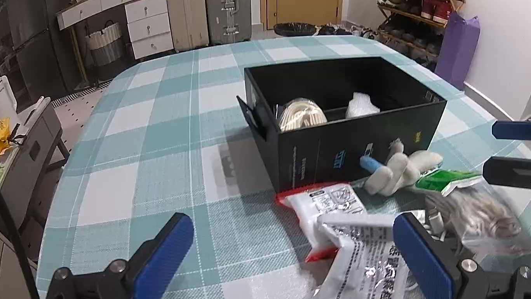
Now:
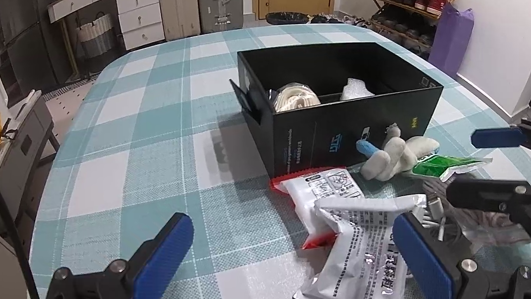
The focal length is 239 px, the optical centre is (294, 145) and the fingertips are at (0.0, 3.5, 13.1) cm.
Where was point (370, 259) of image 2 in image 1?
[370, 272]
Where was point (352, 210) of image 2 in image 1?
[354, 226]
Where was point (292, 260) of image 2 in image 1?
[295, 272]
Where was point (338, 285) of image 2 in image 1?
[338, 297]
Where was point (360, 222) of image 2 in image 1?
[361, 237]
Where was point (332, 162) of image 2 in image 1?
[336, 178]
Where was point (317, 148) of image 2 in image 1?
[321, 165]
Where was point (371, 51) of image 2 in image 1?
[377, 65]
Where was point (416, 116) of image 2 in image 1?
[419, 131]
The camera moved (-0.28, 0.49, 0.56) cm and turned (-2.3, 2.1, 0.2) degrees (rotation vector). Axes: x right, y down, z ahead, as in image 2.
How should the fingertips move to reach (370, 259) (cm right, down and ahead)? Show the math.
Same point in image 1: (370, 272)
Lens distortion: too large to triangulate
Estimated depth ≈ 12.2 cm
Right of the camera ≈ 4.4 cm
Down from the camera ≈ 6.6 cm
Offset = (right, down, depth) - fingertips = (4.4, 6.6, 12.2) - (0.0, 3.5, 13.1) = (4.4, 3.1, -0.9) cm
If I closed now, would that point be between the fingertips? no
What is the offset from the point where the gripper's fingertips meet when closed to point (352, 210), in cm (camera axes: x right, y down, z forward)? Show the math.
Same point in image 1: (354, 226)
Lens distortion: small
Without the rotation = (354, 226) rotated by (2.3, -2.1, -0.2) degrees = (344, 215)
Shift in x = 344 - 352 = -8 px, too small to triangulate
Estimated depth ≈ 13.3 cm
Right of the camera ≈ 3.4 cm
Down from the camera ≈ 3.8 cm
Offset = (right, down, depth) - fingertips = (3.4, 3.8, 13.3) - (0.0, 3.5, 13.1) = (3.4, 0.3, 0.2) cm
If I closed now, would that point be between the fingertips? maybe
